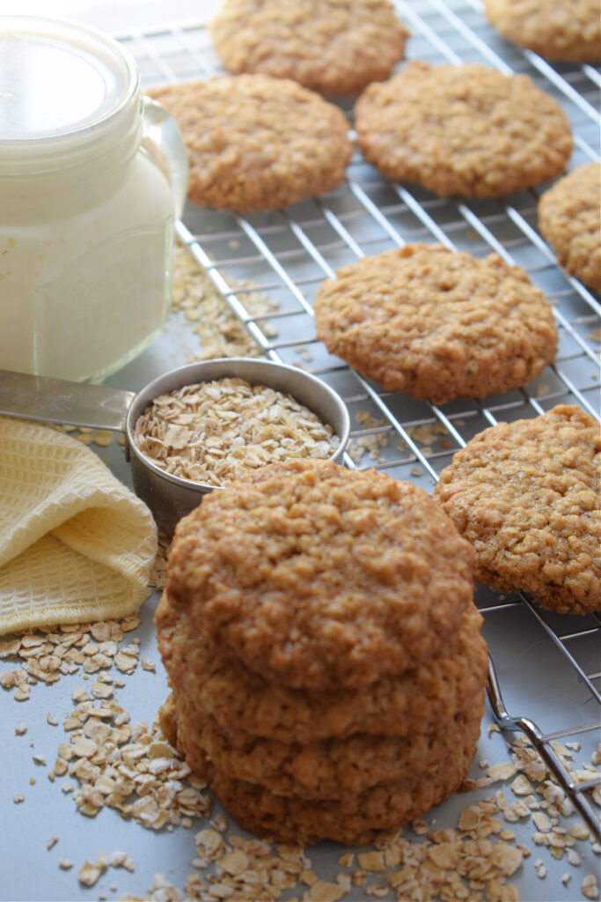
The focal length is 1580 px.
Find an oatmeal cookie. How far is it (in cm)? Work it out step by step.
Pixel: (317, 706)
Opposite edges: (172, 681), (474, 694)
Size in the image = √((474 − 172)² + (694 − 681)²) = 302 px
True size ≈ 7.4 cm
Depth = focal length × true size ÷ size in the image = 1580 × 7.4 ÷ 302 = 38.7 cm
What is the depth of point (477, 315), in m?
0.520
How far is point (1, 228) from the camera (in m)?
0.464
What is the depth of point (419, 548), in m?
0.397
